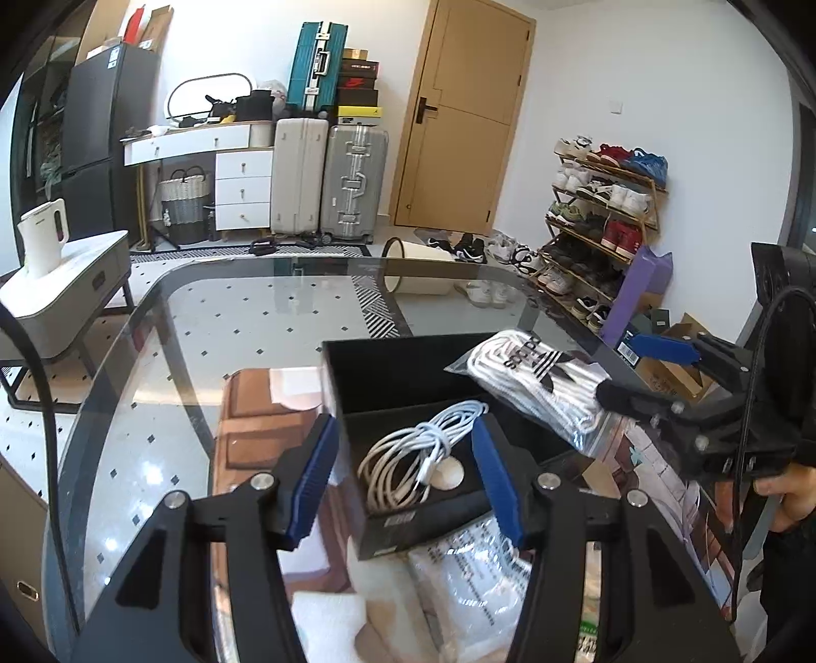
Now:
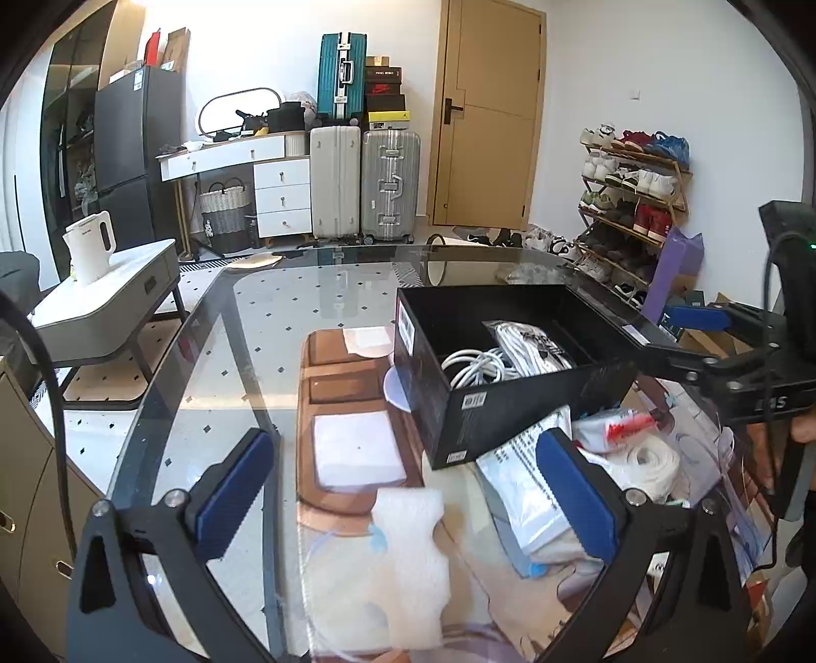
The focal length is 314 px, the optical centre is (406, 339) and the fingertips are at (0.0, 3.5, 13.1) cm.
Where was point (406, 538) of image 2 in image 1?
[325, 650]
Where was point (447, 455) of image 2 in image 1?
[373, 551]
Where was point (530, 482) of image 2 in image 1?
[466, 591]
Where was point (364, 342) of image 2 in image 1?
[292, 389]
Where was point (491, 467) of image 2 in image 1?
[424, 566]
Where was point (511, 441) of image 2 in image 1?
[448, 538]
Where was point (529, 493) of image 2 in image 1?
[465, 605]
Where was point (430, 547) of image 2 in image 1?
[351, 657]
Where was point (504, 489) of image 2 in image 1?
[437, 595]
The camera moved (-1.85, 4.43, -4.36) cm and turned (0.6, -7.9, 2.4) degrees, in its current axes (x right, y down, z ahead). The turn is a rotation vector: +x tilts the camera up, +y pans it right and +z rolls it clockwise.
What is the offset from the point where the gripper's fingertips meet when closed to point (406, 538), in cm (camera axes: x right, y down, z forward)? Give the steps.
In image 1: (325, 650)
Lens distortion: too large to triangulate
Depth by eye ≈ 13.2 cm
Right of the camera ≈ 0.0 cm
Down from the camera ≈ 9.8 cm
Offset = (right, down, depth) - fingertips = (0.0, 9.8, 13.2) - (0.0, 3.5, 13.1) = (0.0, 6.3, 0.1) cm
Between the fingers? no
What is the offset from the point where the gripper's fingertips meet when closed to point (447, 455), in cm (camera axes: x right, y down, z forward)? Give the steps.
In image 1: (373, 551)
Lens distortion: too large to triangulate
Depth by eye ≈ 18.2 cm
Right of the camera ≈ 2.5 cm
Down from the camera ≈ 7.1 cm
Offset = (right, down, depth) - fingertips = (2.5, 7.1, 18.2) - (0.0, 3.5, 13.1) = (2.5, 3.6, 5.1) cm
Between the fingers? no
